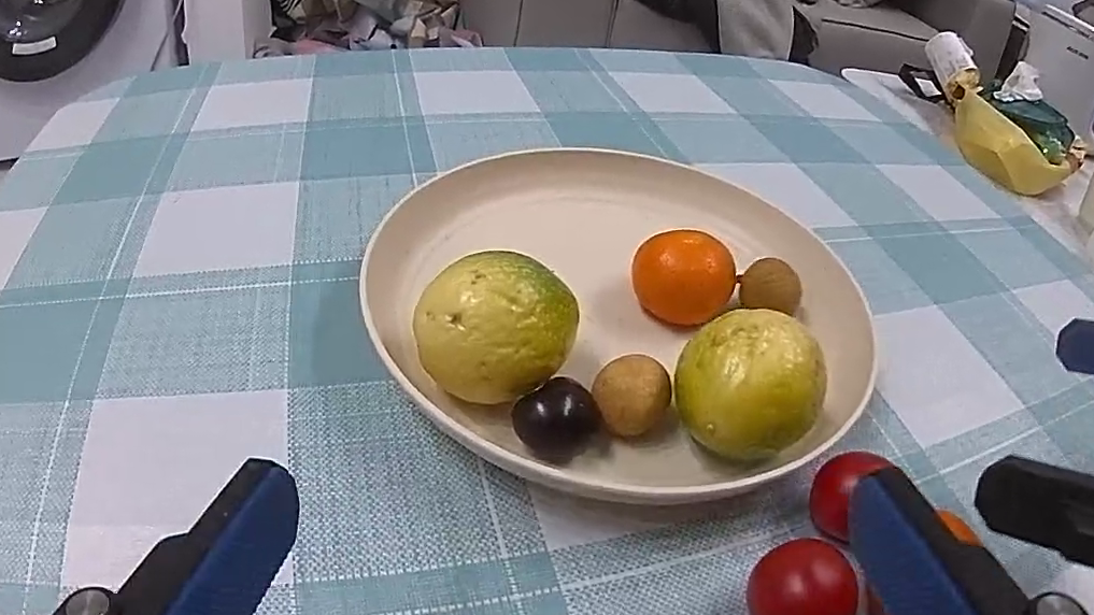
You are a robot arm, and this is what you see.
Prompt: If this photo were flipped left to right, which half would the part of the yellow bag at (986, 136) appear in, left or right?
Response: Left.

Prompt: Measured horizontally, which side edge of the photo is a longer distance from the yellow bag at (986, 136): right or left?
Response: Left.

